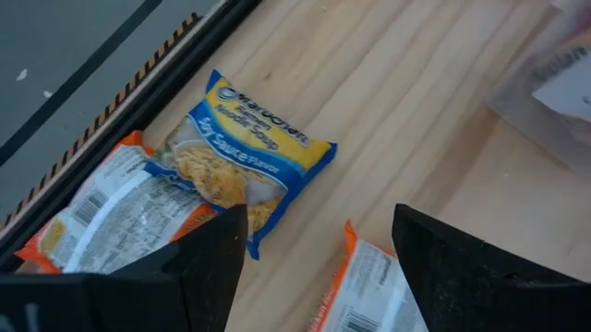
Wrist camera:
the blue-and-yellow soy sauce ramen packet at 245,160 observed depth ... 23.8 cm
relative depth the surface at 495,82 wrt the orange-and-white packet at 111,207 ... 4.2 cm
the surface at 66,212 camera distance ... 25.0 cm
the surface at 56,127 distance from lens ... 128.9 cm
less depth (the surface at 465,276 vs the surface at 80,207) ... the surface at 465,276
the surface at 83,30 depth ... 140.6 cm
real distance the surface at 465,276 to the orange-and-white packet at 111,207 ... 26.3 cm
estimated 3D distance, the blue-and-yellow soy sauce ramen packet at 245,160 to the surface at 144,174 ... 9.4 cm
